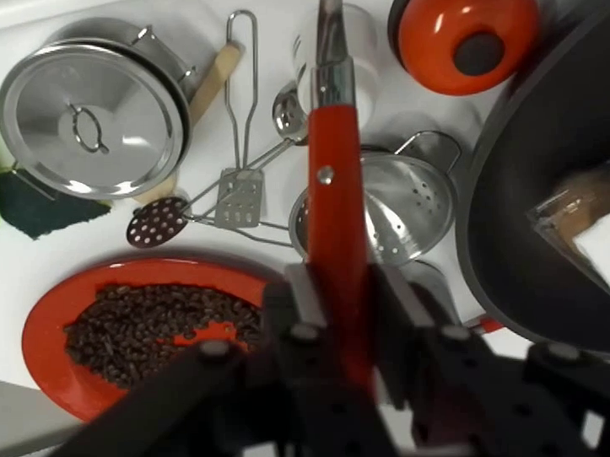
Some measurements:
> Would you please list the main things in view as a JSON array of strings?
["metal pot with lid", "metal colander", "slotted spatula", "slotted spoon", "plate of small bean-like pieces", "large pan", "rounded pot or lid with a knob", "utensil held in the gripper"]
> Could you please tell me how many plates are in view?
One plate
> Given the spoon at <337, 186> and the black pan at <529, 211>, return the one closer to the camera.
The spoon
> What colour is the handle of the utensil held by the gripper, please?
The handle is red.
